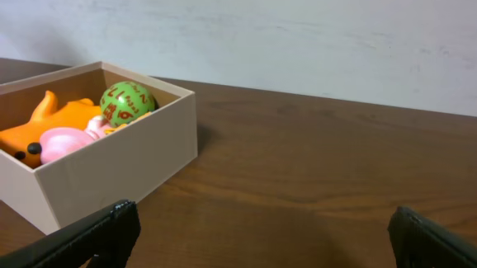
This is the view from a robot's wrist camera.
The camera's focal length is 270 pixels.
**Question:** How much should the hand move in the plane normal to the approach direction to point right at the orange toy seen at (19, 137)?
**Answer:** 26.9 centimetres to the left, 6.1 centimetres down

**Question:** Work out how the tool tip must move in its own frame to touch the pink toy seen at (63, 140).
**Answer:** 21.5 centimetres to the left, 6.1 centimetres down, 18.0 centimetres forward

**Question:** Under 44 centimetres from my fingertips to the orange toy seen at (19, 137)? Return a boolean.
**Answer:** true

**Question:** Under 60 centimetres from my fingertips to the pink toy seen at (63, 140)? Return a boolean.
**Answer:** true

